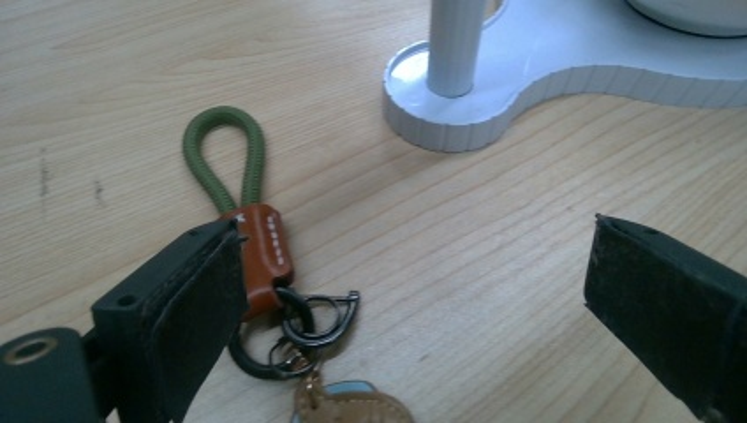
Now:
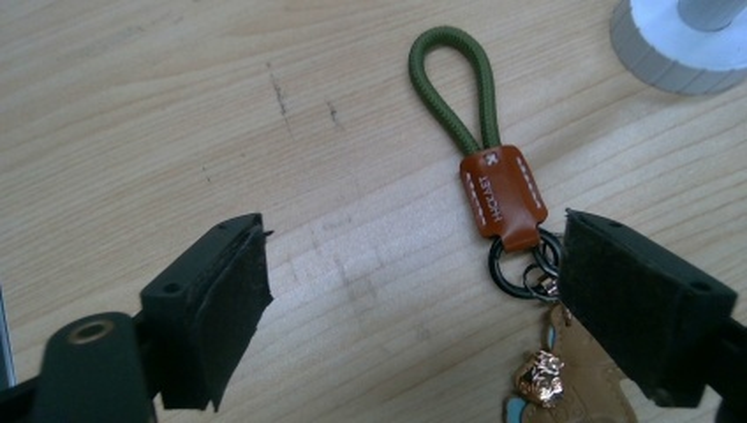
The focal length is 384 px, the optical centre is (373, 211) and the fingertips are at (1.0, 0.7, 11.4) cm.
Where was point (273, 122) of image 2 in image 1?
[27, 204]
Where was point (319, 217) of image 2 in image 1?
[46, 304]
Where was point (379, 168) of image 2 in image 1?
[134, 243]
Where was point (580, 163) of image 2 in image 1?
[349, 221]
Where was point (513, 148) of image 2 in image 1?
[266, 207]
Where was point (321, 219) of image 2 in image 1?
[47, 306]
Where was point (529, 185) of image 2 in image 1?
[274, 242]
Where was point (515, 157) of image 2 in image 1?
[265, 215]
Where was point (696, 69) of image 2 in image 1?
[441, 124]
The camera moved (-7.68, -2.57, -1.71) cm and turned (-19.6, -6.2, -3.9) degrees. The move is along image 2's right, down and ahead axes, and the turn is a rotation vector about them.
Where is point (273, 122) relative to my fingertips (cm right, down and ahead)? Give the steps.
In image 1: (27, 204)
Lens distortion: small
Corrected for the turn = (27, 204) rotated by (19.6, 6.2, 3.9) degrees = (80, 50)
Parallax in x = 80 − 273 = -193 px
Pixels from centre = 80 − 373 = -293 px
Depth = (focal length × move right − pixels from centre × move ahead) ÷ parallax = (384 × (-7.68) − (-293) × (-1.71)) ÷ (-193) = (-2949.12 − 501.03) ÷ (-193) = -3450.15 ÷ (-193) = 17.9 cm
Right of the camera = (x − centre x) × depth ÷ focal length = (273 − 373) × 17.9 ÷ 384 = -4.7 cm
Down from the camera = (y − centre y) × depth ÷ focal length = (122 − 211) × 17.9 ÷ 384 = -4.1 cm
Offset = (right, down, depth) − fingertips = (-4.7, -4.1, 17.9) − (1.0, 0.7, 11.4) = (-5.7, -4.8, 6.5) cm
Is that point where the fingertips would close? no
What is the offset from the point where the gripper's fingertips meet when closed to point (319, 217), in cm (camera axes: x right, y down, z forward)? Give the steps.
In image 1: (46, 304)
Lens distortion: small
Corrected for the turn = (46, 304) rotated by (19.6, 6.2, 3.9) degrees = (115, 150)
Parallax in x = 115 − 319 = -204 px
Pixels from centre = 115 − 373 = -258 px
Depth = (focal length × move right − pixels from centre × move ahead) ÷ parallax = (384 × (-7.68) − (-258) × (-1.71)) ÷ (-204) = (-2949.12 − 441.18) ÷ (-204) = -3390.3 ÷ (-204) = 16.6 cm
Right of the camera = (x − centre x) × depth ÷ focal length = (319 − 373) × 16.6 ÷ 384 = -2.3 cm
Down from the camera = (y − centre y) × depth ÷ focal length = (217 − 211) × 16.6 ÷ 384 = 0.3 cm
Offset = (right, down, depth) − fingertips = (-2.3, 0.3, 16.6) − (1.0, 0.7, 11.4) = (-3.3, -0.4, 5.2) cm
Is that point where the fingertips would close? no
